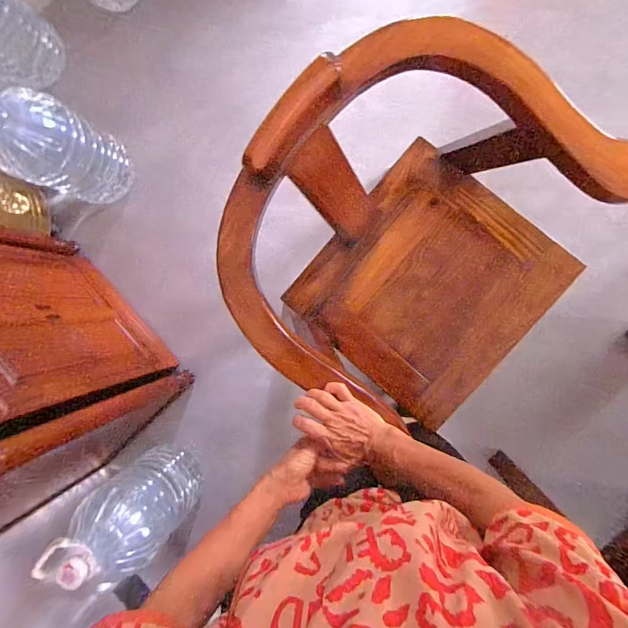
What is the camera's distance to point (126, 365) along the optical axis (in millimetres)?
1071

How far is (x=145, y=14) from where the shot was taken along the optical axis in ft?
4.23

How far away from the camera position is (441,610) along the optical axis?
221mm

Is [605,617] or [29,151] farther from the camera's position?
[29,151]

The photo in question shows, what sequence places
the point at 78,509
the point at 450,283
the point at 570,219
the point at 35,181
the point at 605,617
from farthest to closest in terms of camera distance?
the point at 570,219, the point at 35,181, the point at 78,509, the point at 450,283, the point at 605,617

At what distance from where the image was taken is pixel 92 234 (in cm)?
133.8

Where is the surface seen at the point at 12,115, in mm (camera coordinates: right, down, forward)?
(-747, -493, 925)

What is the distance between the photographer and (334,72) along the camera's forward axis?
443 millimetres

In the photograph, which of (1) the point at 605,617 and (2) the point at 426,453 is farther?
(2) the point at 426,453

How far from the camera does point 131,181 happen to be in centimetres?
130.0

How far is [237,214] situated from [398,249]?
17.05 inches

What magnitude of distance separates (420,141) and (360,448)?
64.2 cm

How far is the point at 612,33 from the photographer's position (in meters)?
1.23

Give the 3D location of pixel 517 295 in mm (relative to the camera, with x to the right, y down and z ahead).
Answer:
(434, -42, 813)

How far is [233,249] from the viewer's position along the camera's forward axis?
20.73 inches

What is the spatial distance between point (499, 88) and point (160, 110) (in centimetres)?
119.0

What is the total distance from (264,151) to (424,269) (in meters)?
0.51

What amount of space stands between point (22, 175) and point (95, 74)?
1.668 feet

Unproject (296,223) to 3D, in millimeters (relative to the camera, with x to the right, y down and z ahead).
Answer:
(-57, -290, 1199)

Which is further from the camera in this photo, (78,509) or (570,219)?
(570,219)

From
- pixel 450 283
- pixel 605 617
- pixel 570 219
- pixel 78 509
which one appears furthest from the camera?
pixel 570 219

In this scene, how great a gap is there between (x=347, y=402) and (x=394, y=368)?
33.2 cm

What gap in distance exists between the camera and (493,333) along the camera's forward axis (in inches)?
32.34
